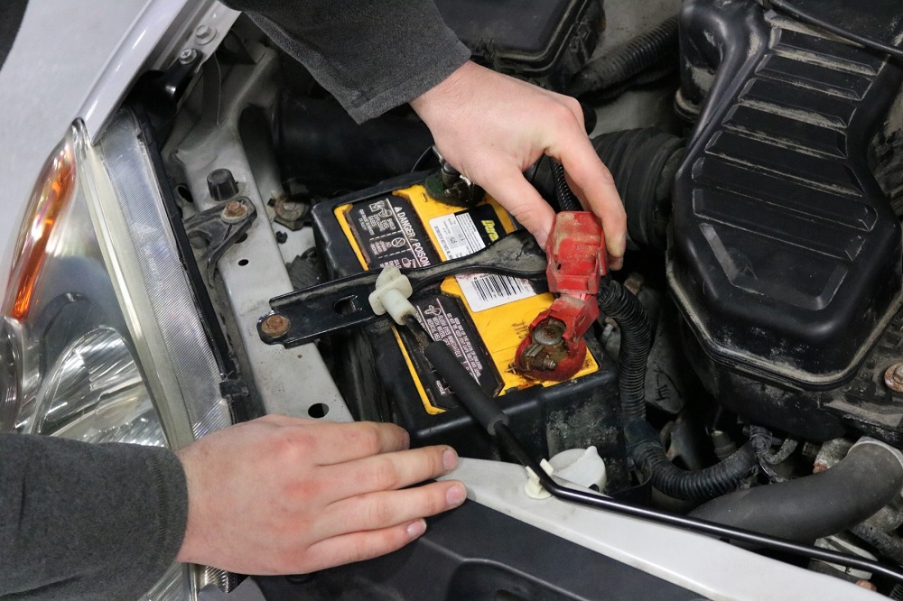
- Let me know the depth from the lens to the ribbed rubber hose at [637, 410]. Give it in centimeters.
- Maybe 90.8 cm.
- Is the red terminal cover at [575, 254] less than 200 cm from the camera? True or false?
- true
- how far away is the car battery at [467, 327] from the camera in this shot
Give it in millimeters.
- It's roughly 874 mm from the lens.
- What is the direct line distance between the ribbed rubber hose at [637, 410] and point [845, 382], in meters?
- ~0.169 m
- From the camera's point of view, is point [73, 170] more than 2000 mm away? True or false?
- false
